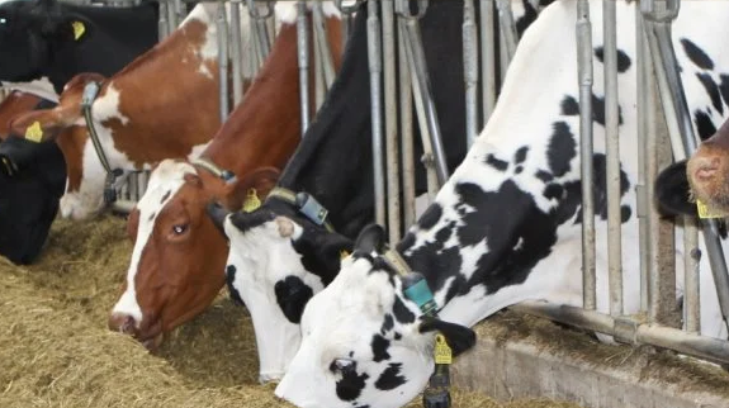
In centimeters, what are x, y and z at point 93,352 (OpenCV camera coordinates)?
(-105, 58, 670)

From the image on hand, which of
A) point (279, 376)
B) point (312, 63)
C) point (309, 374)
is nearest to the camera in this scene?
point (309, 374)

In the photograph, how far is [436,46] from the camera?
23.6 ft

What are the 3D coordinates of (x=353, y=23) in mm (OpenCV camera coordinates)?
(-49, -789, 7453)

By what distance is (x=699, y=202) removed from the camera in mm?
4312

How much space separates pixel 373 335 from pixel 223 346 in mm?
2238

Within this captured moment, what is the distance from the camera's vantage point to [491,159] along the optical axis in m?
5.95

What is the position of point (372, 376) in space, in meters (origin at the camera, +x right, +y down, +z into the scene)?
(0.03, 0.57, 5.63)

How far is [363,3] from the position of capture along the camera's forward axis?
7536mm

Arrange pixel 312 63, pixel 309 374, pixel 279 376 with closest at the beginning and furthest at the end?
1. pixel 309 374
2. pixel 279 376
3. pixel 312 63

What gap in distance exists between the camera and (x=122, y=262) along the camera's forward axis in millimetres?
9425

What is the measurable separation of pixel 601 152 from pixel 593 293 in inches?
19.6

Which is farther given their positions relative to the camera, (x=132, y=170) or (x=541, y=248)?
(x=132, y=170)

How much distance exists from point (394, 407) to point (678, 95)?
1.41 metres

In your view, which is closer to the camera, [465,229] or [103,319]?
[465,229]

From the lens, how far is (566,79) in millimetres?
6038

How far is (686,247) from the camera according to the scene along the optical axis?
18.1 ft

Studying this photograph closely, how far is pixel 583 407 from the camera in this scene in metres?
5.90

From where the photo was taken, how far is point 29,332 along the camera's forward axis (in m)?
7.27

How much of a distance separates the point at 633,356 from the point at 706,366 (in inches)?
11.8

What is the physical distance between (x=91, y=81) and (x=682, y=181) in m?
5.33

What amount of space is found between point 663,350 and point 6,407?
249 centimetres
